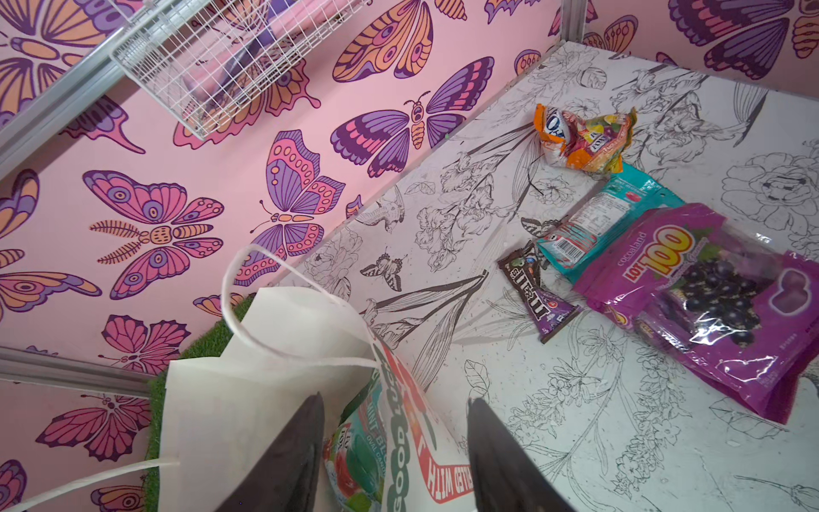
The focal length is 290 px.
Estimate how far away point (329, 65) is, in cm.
46.5
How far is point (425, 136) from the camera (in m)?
0.631
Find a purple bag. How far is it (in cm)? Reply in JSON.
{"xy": [692, 285], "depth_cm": 26.9}
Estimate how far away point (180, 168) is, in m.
0.447
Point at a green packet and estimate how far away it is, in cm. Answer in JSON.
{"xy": [632, 194], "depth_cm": 37.8}
